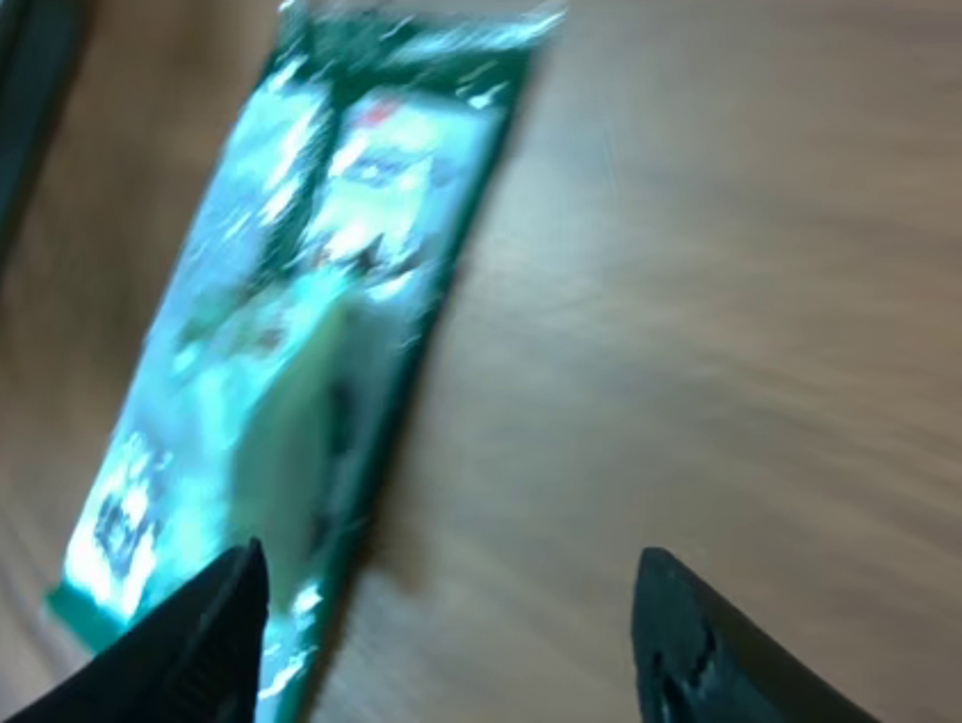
[request] Identify whether the green packet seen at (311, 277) is left or right of the gripper in the image.
[reply] left
[request] The green packet — how far ahead of the fingertips along the approach axis? Roughly is fine.
[reply] 19 cm
